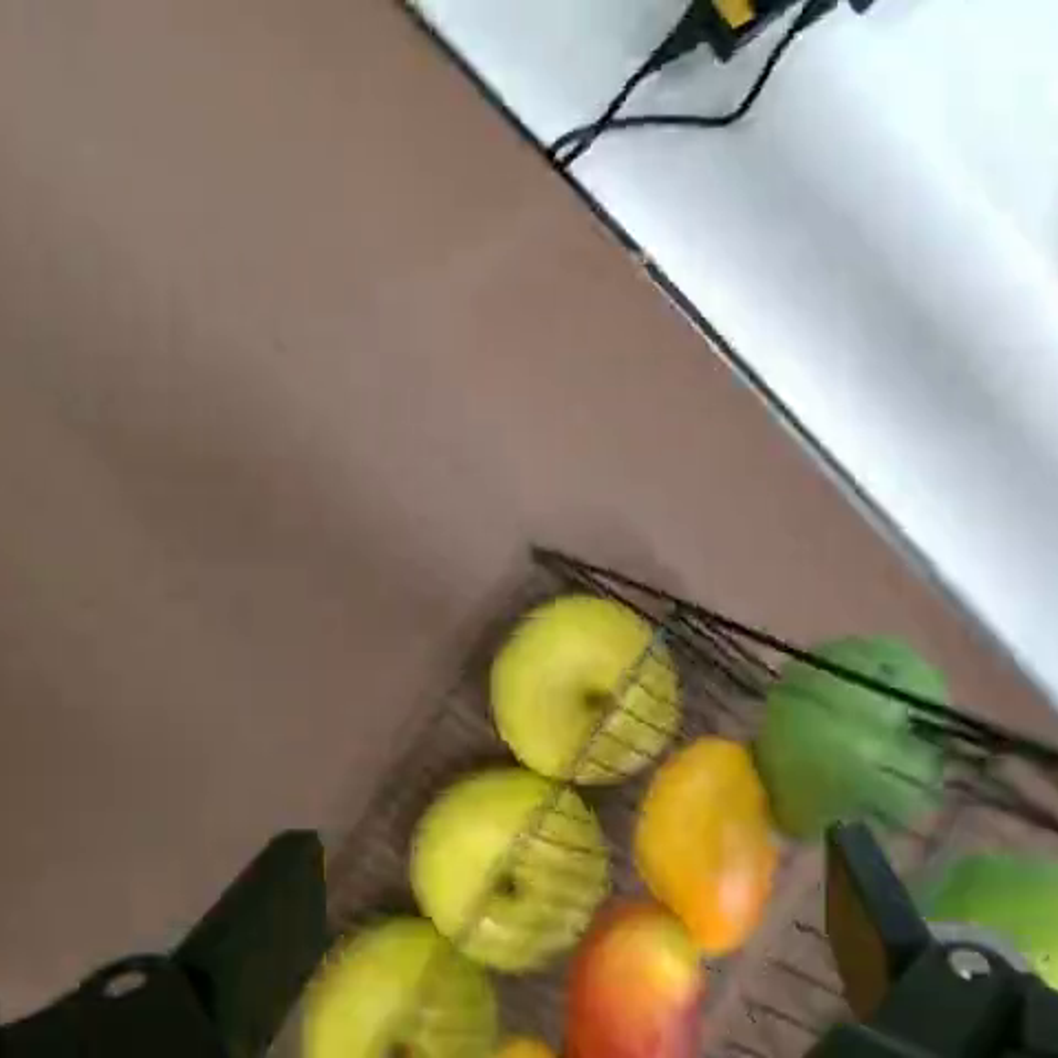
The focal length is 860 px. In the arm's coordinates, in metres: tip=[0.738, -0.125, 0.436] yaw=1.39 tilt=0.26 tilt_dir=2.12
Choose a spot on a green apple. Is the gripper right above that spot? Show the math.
Green apple: at (505, 847)
Going straight down, the gripper lands at: (499, 660)
Offset right in the picture ≈ 0.002 m
Offset up in the picture ≈ -0.101 m
Picture right, in the arm's axes = (cos(yaw), sin(yaw)) = (cos(1.39), sin(1.39)) = (0.180, 0.984)
Picture up, in the arm's axes = (-sin(yaw), cos(yaw)) = (-0.984, 0.180)
Move = offset right × picture right + offset up × picture up = 0.002 × (0.180, 0.984) + (-0.101) × (-0.984, 0.180) = (0.100, -0.016) m
Goal = tip + move = (0.738, -0.125) + (0.100, -0.016) = (0.838, -0.141) m
Length of the move = √(0.100² + (-0.016)²) = 0.101 m
Lined up (within 0.02 m)? 0.101 ≥ 0.02, so no
